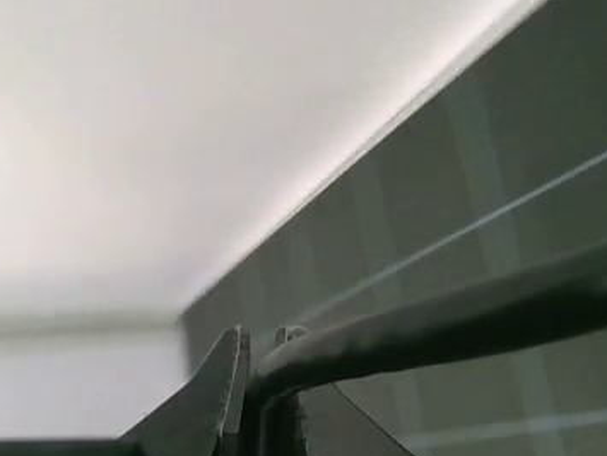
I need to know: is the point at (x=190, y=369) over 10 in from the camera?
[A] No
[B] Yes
B

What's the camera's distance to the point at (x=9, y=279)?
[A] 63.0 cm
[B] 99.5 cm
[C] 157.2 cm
A

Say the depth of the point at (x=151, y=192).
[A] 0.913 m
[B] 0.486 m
B

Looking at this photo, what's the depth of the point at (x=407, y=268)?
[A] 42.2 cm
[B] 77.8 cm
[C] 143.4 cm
A

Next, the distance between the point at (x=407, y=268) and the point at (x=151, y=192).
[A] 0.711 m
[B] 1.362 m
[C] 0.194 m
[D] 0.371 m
C

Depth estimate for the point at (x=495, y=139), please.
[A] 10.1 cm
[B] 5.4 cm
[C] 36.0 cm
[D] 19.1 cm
C

